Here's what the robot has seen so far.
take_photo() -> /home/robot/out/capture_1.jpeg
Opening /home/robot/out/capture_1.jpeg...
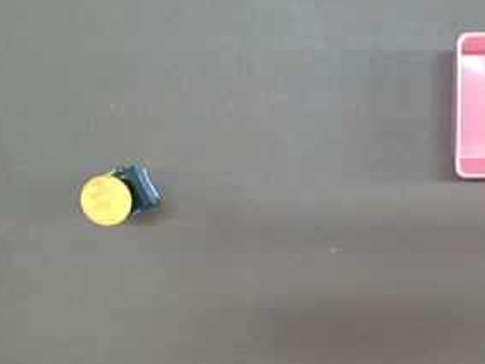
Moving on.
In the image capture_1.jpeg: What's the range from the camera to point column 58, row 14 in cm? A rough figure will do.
60 centimetres

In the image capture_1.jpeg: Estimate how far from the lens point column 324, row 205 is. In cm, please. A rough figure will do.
58 centimetres

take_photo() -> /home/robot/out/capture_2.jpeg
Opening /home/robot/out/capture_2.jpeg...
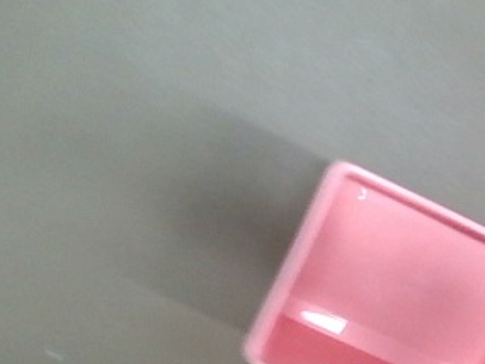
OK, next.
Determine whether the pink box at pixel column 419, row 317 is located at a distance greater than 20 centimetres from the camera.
Yes

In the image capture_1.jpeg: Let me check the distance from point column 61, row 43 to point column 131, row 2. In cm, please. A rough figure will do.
7 centimetres

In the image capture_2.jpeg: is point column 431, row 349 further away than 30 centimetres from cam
Yes

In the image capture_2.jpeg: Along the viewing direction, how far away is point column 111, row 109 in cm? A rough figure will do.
39 centimetres

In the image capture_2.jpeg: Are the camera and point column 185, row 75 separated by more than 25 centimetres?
Yes

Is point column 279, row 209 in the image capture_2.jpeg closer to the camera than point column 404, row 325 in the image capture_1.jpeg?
Yes

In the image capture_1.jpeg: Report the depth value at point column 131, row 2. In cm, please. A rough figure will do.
59 centimetres

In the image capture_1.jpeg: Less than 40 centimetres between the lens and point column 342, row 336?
No

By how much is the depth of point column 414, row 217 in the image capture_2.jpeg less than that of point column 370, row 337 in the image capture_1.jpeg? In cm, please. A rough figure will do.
21 centimetres

